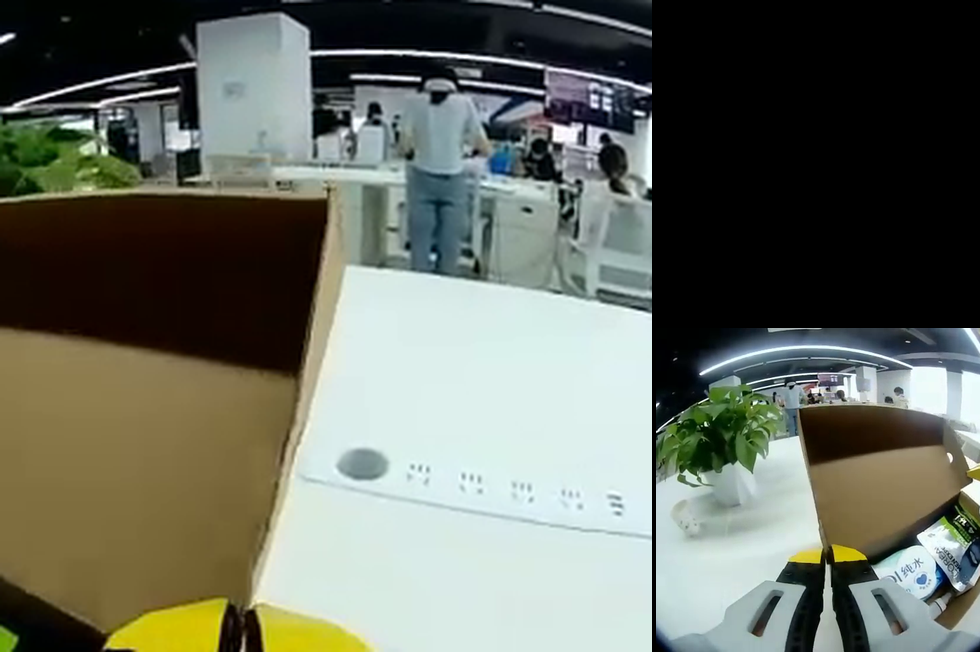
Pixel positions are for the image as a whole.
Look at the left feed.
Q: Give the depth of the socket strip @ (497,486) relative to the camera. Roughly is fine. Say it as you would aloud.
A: thirty-five centimetres
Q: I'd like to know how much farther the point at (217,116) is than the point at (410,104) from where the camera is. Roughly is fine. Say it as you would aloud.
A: two hundred thirty-two centimetres
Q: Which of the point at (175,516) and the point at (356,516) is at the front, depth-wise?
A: the point at (175,516)
